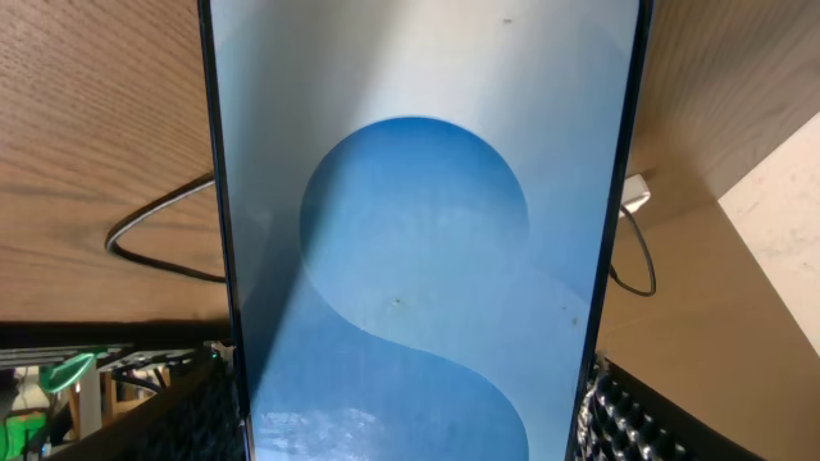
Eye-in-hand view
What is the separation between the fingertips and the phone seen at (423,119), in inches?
2.3 in
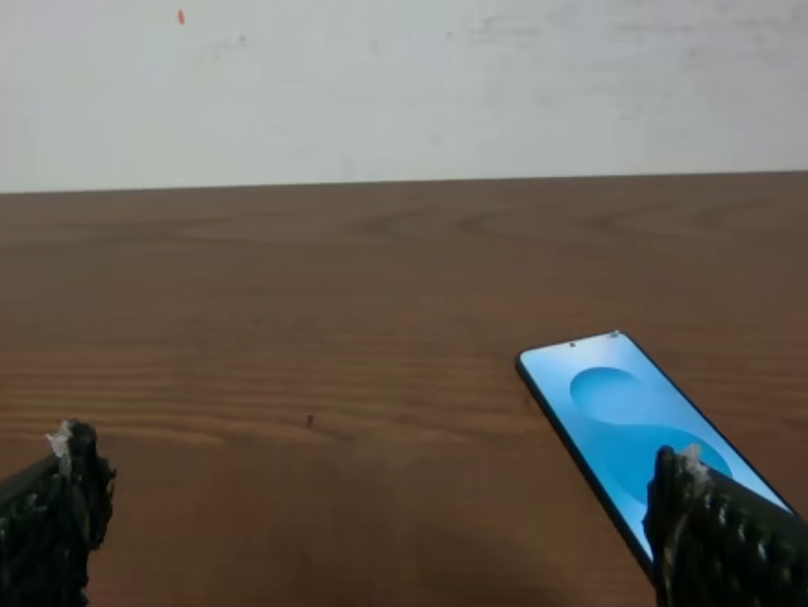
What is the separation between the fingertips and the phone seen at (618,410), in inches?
10.3 in
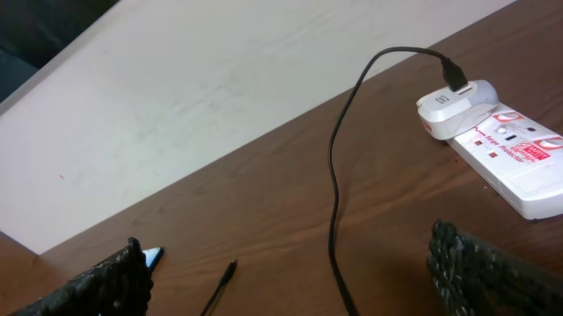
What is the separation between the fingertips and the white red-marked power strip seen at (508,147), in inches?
10.0 in
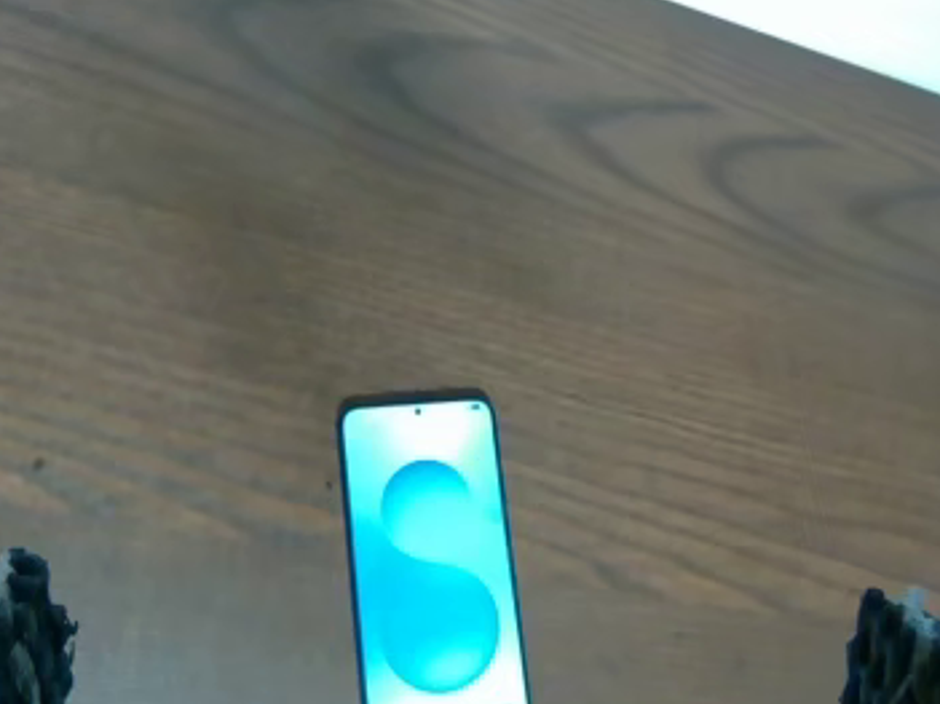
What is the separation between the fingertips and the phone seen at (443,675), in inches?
12.1 in
